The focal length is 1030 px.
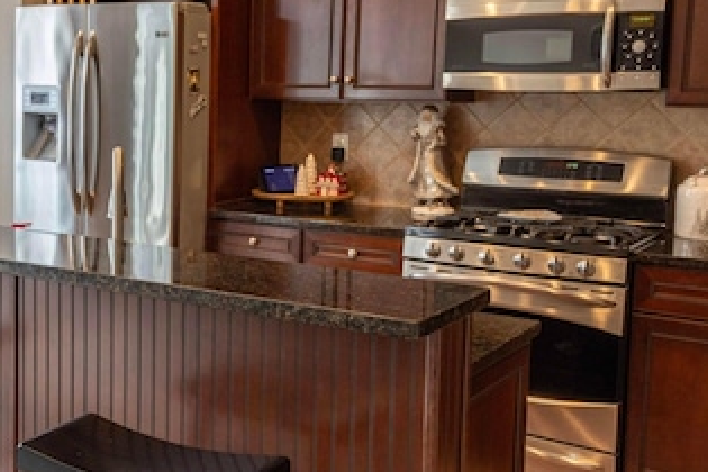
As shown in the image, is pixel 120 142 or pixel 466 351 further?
pixel 120 142

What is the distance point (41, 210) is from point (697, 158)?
104 inches

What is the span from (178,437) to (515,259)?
1.84 m

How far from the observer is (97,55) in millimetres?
4194

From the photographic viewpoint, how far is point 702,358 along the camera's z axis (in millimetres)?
3433

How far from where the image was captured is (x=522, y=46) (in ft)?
12.6

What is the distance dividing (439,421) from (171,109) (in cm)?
256

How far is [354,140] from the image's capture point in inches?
182

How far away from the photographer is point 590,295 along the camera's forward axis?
138 inches

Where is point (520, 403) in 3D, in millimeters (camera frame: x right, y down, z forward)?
(357, 365, 2311)

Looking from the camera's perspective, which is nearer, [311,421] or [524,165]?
[311,421]

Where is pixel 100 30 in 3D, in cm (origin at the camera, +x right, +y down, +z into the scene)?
(-105, -86, 418)

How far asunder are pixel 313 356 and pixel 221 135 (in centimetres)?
254

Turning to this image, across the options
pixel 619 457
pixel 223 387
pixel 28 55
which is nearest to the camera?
pixel 223 387

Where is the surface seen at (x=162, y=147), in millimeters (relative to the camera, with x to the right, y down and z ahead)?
(-774, -361, 4112)

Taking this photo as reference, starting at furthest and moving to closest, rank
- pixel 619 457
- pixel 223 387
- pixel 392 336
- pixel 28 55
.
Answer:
1. pixel 28 55
2. pixel 619 457
3. pixel 223 387
4. pixel 392 336

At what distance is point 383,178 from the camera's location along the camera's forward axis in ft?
15.0

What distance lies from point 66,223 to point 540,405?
2.09 meters

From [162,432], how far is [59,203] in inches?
97.1

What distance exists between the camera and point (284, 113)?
4.78 m

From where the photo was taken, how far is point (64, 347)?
220cm

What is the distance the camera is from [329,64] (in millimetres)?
4283

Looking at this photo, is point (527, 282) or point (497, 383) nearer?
point (497, 383)
